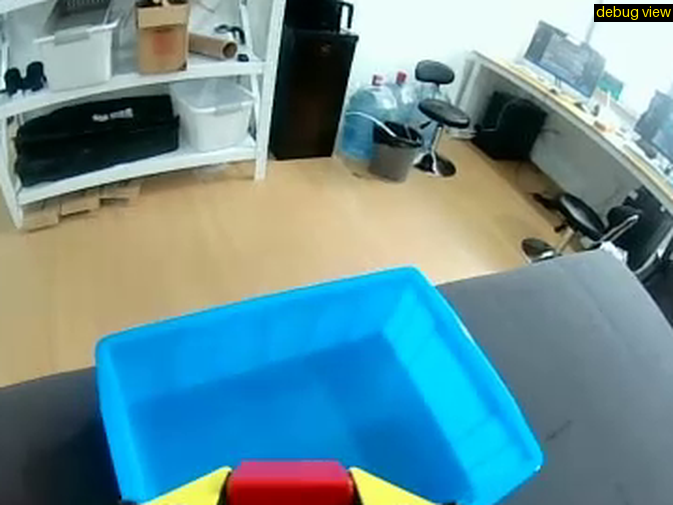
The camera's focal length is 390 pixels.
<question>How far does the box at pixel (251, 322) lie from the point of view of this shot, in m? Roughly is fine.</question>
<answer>About 0.2 meters.</answer>
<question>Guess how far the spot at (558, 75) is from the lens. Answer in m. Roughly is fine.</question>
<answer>About 2.1 meters.</answer>
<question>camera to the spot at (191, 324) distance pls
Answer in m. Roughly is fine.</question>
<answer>About 0.2 meters.</answer>
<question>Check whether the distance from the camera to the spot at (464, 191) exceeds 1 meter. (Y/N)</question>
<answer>Y.</answer>
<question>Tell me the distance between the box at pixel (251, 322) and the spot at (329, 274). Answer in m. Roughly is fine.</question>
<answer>About 1.2 meters.</answer>
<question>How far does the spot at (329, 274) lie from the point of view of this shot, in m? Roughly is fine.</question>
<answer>About 1.4 meters.</answer>
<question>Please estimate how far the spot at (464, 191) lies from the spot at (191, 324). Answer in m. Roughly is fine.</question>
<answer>About 2.1 meters.</answer>
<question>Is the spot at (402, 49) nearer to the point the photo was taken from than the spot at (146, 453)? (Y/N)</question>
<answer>N.</answer>
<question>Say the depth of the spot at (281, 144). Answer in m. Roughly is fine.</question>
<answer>About 1.9 meters.</answer>
